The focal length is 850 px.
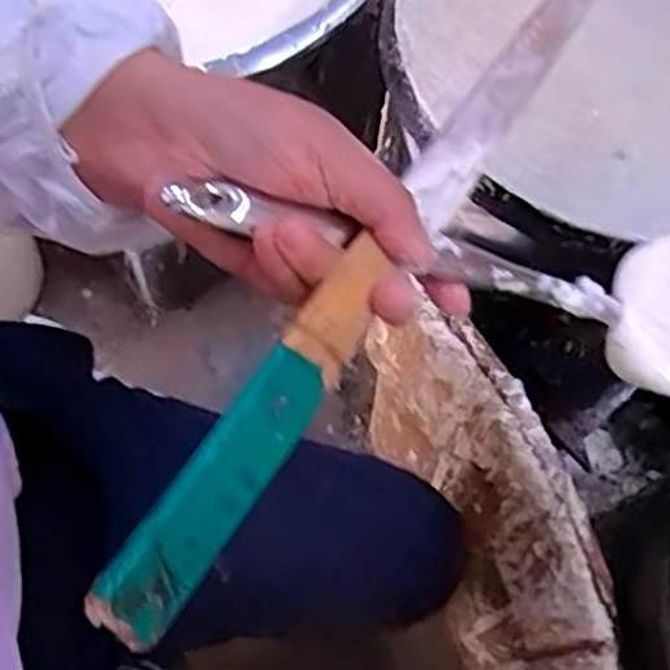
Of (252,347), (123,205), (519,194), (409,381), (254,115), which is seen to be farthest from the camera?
(252,347)

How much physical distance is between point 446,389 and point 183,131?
1.364ft

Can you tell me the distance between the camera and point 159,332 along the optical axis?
127.0 centimetres

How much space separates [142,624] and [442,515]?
0.40 meters

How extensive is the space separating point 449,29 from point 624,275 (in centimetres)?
29.2

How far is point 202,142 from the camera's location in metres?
0.31

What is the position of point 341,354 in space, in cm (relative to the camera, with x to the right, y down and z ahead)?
(0.2, 0.7, 31.9)

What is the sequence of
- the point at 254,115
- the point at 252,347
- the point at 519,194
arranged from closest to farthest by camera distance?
1. the point at 254,115
2. the point at 519,194
3. the point at 252,347

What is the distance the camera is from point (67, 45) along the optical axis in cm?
32.0

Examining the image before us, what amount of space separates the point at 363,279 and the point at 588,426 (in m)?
0.77

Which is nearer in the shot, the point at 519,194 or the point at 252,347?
the point at 519,194

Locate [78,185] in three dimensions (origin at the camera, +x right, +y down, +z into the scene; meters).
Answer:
(-0.104, -0.061, 0.337)

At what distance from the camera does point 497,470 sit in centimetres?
65.8

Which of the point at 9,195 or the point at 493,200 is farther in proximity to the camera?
the point at 493,200

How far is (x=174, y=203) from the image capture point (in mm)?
308

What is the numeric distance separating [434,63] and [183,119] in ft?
1.27

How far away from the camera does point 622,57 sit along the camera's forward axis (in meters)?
0.64

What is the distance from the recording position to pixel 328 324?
0.31m

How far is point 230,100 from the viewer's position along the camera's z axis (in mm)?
312

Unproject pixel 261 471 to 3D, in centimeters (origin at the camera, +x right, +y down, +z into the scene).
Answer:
(-2.5, 4.6, 29.2)

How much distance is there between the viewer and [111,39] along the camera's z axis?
0.32 m

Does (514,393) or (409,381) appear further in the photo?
(409,381)

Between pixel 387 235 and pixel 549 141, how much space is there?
0.33 metres
